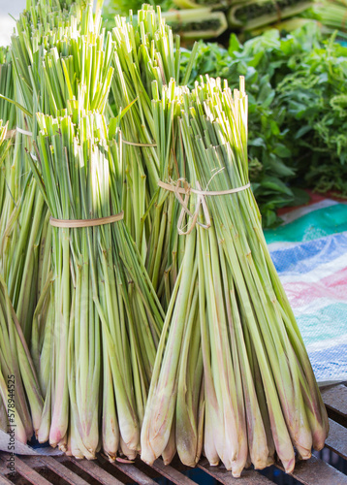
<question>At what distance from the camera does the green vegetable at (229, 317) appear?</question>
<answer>76.7 cm.</answer>
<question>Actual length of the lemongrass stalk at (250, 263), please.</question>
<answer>37.0 cm.</answer>
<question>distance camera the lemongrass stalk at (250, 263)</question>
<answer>77.1 cm.</answer>
